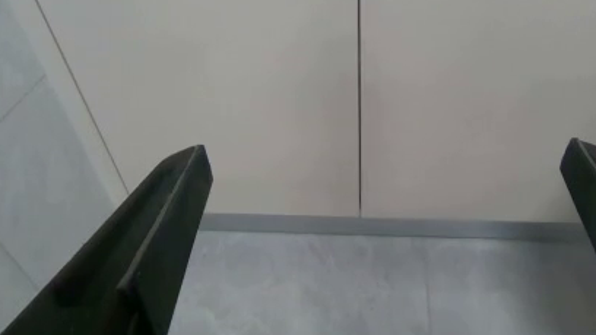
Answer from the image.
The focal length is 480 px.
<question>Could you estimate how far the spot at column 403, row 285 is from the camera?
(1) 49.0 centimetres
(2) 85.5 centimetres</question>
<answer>2</answer>
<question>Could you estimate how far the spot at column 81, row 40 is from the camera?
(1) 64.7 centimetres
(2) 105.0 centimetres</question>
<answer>1</answer>
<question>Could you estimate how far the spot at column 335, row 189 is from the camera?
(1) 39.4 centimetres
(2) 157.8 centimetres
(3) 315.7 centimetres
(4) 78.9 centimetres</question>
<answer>4</answer>
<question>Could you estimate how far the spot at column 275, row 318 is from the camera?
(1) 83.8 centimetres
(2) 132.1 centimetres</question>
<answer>1</answer>
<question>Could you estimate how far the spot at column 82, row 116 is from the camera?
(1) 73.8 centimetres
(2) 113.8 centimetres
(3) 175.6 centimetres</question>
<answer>1</answer>
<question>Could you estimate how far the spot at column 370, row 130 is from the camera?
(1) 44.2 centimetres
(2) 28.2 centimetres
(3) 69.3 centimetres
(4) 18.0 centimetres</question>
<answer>3</answer>
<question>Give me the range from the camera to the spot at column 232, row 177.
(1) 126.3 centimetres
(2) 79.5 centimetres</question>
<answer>2</answer>
